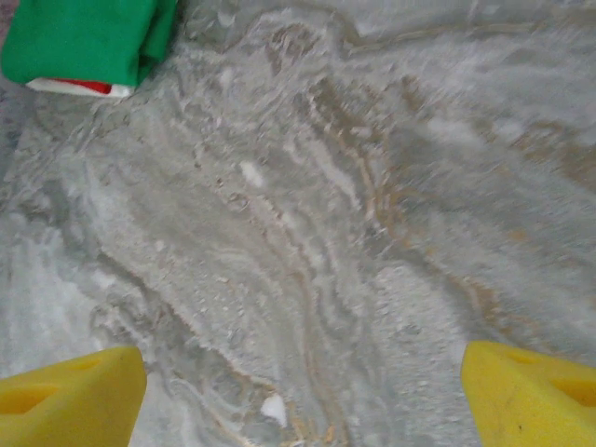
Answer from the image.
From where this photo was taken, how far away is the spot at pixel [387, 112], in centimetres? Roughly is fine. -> Close to 26 cm.
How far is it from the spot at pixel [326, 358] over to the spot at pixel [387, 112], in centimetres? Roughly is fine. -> The distance is about 17 cm.
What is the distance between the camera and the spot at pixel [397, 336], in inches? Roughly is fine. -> Around 9 in.
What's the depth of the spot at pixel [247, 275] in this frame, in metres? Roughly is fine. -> About 0.28 m from the camera.
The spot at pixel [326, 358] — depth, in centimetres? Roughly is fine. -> That's 24 cm.
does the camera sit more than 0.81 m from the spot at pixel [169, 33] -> Nope.
